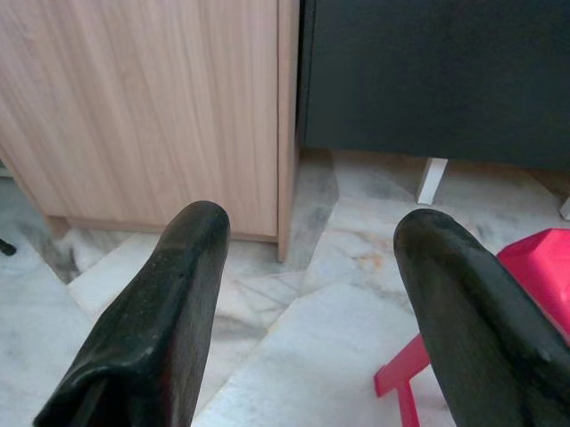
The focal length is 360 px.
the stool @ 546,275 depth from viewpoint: 29.9 cm
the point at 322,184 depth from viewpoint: 105.9 cm
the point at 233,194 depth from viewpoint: 71.7 cm
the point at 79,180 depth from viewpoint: 73.6 cm
